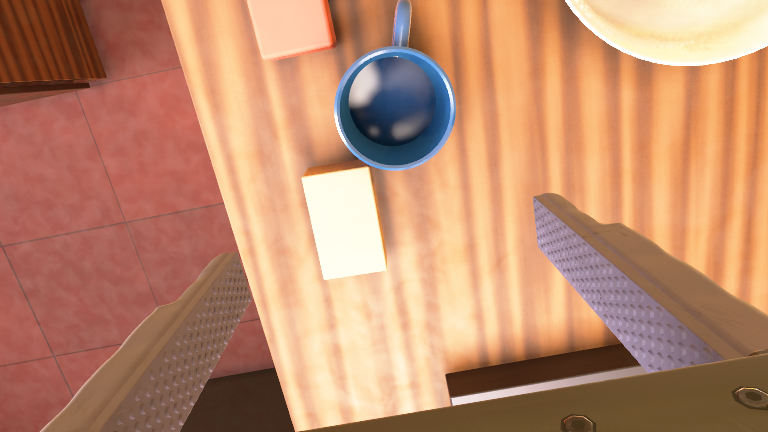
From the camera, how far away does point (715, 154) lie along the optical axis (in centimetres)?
44.8

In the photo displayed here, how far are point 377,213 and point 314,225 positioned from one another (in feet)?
0.19

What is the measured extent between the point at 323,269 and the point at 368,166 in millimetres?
105

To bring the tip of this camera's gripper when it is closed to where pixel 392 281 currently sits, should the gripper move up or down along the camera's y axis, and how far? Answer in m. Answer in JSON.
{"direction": "down", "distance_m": 0.052}

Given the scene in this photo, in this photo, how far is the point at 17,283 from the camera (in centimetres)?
135.2

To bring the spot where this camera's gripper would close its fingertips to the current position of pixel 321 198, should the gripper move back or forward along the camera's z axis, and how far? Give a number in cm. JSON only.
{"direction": "forward", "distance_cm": 20.8}

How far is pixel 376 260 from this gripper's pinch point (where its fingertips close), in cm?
22.8

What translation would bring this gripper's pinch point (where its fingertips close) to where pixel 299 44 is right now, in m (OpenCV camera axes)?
(-0.069, -0.151, 0.170)

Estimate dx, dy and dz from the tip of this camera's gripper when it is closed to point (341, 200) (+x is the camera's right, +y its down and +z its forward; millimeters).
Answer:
(-39, -28, 209)

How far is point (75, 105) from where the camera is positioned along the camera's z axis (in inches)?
47.44

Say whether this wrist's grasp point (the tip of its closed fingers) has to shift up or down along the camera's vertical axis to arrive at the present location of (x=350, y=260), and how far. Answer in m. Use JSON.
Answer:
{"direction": "down", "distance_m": 0.026}

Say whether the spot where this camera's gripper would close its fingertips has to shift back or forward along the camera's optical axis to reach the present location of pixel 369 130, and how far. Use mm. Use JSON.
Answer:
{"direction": "forward", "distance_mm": 224}

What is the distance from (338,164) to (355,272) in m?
0.10

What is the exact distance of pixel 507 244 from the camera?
0.47 metres

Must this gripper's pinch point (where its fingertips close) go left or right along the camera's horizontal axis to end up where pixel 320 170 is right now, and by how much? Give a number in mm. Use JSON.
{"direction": "left", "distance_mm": 58}

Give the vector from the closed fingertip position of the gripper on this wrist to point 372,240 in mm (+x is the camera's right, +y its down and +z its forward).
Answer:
(-12, 8, 220)

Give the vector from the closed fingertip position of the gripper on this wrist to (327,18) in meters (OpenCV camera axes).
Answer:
(-0.046, -0.170, 0.166)

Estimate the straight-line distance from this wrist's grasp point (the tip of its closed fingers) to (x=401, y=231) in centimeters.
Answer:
26.1

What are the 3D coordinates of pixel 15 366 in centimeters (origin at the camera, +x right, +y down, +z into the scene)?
(-111.6, 45.6, 143.5)

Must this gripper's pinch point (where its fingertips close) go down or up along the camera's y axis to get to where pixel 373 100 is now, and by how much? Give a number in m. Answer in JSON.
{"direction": "up", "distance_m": 0.118}
